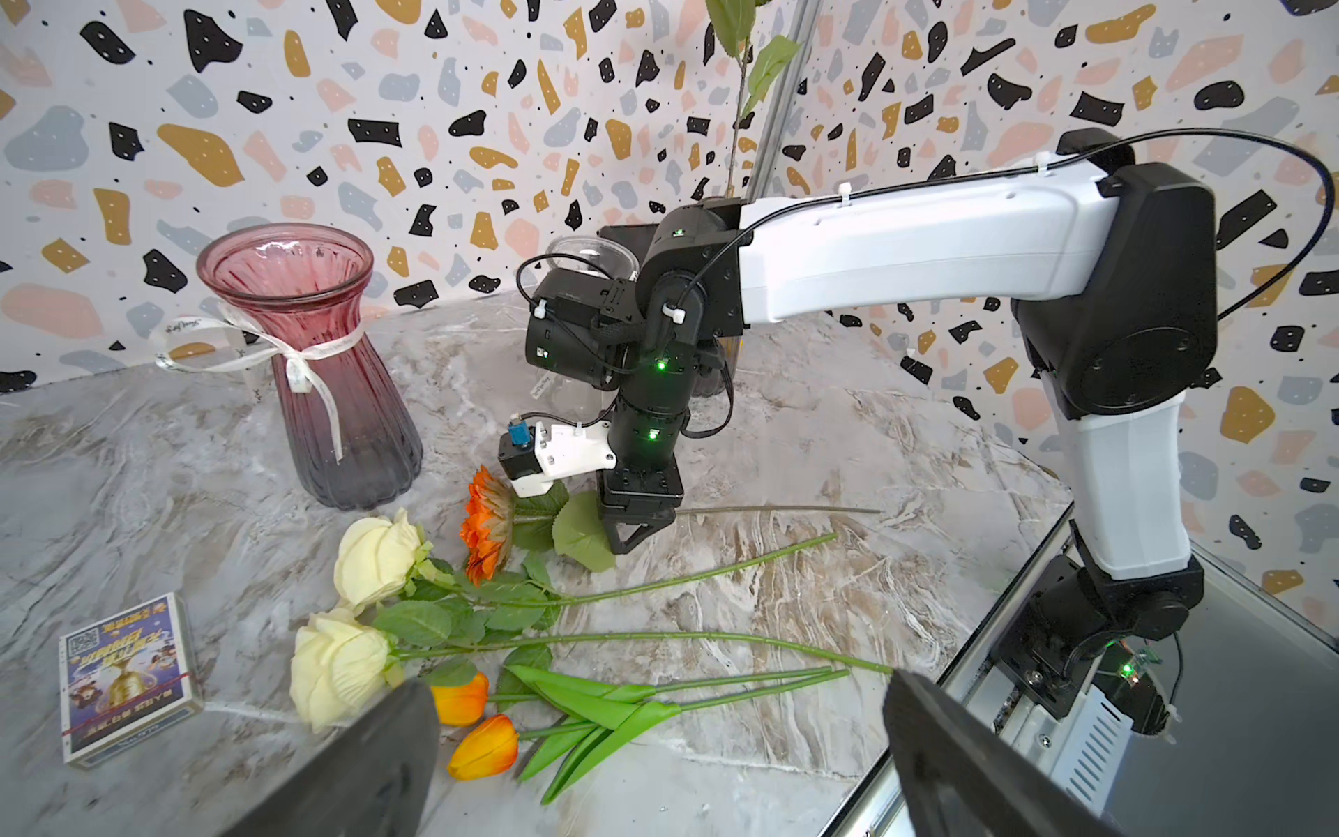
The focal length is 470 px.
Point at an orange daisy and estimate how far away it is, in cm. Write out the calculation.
Pixel: (484, 531)
Edge pixels: (462, 523), (512, 527)
Apparent size = sqrt((512 - 462)^2 + (527 - 523)^2) = 50 px
True size: about 3.7 cm
Distance from the camera = focal length * true size / apparent size = 470 * 3.7 / 50 = 34.8 cm
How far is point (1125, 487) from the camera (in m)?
0.34
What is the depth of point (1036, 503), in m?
0.62
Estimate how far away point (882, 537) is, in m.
0.53
